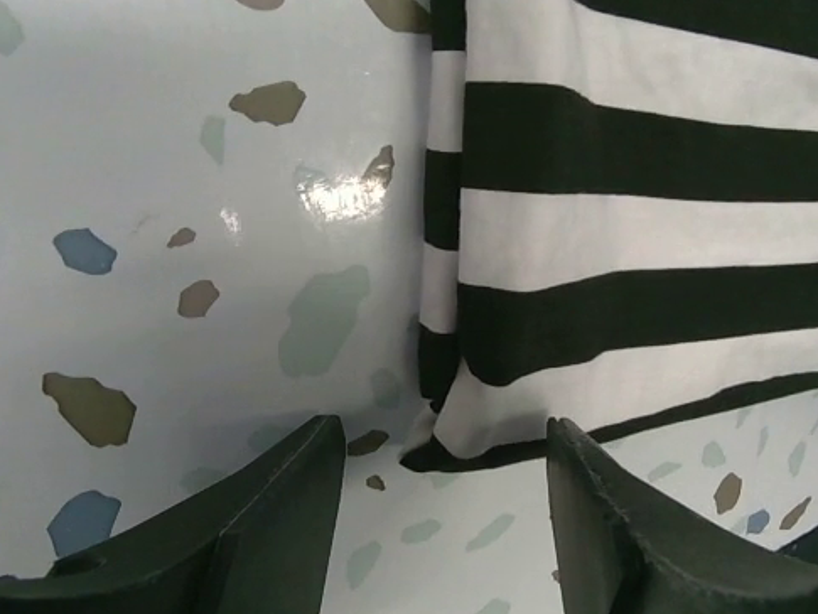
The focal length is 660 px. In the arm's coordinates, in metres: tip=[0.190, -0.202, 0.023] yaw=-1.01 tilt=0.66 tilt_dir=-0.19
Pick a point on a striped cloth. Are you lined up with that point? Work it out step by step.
Striped cloth: at (712, 157)
Going straight down, the gripper lands at: (441, 427)
Gap right in the image ≈ 0.078 m
Gap up in the image ≈ 0.055 m
Image right, in the arm's axes = (cos(yaw), sin(yaw)) = (cos(-1.01), sin(-1.01)) = (0.532, -0.847)
Image up, in the arm's axes = (-sin(yaw), cos(yaw)) = (0.847, 0.532)
Move = gap right × image right + gap up × image up = 0.078 × (0.532, -0.847) + 0.055 × (0.847, 0.532) = (0.088, -0.037) m
New position = tip + move = (0.190, -0.202) + (0.088, -0.037) = (0.278, -0.239) m
Length of the move = √(0.088² + (-0.037)²) = 0.095 m
Lined up (within 0.02 m)? 0.095 ≥ 0.02, so no
